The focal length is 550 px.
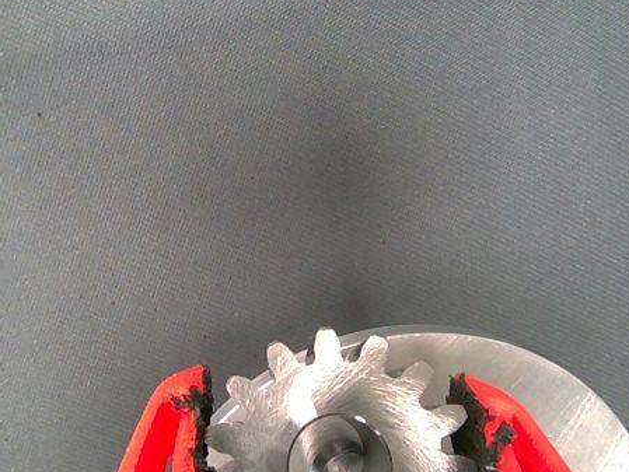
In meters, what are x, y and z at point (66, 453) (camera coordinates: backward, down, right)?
(-0.124, 0.052, -0.059)

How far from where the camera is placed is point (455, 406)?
0.274 feet

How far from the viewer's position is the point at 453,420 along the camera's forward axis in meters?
0.082

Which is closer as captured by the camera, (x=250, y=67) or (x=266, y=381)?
(x=266, y=381)

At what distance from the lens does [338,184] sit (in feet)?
0.415

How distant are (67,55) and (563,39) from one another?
0.111 meters

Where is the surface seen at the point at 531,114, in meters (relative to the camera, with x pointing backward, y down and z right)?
(-0.131, -0.028, 0.050)

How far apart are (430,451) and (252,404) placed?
27 mm

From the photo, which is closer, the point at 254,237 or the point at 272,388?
the point at 272,388

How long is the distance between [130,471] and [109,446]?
0.215ft

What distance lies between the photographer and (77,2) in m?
0.113

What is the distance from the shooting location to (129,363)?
4.87 inches

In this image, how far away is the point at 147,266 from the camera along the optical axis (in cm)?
12.2

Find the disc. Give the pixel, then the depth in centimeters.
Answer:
[583, 436], 13.7 centimeters

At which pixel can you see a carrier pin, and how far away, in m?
(341, 467), 0.080 m

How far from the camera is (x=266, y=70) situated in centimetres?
12.1

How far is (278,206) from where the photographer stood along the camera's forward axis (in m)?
0.125

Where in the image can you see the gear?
[408,454]

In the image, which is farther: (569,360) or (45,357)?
(569,360)
